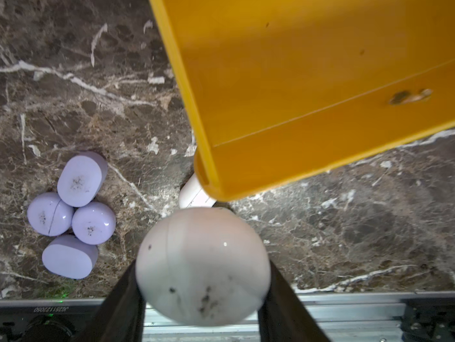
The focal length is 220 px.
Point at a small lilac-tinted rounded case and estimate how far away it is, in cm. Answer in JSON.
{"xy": [94, 221], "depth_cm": 25.0}
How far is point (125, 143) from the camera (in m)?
0.252
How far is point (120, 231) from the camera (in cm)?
27.7
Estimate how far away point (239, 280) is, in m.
0.075
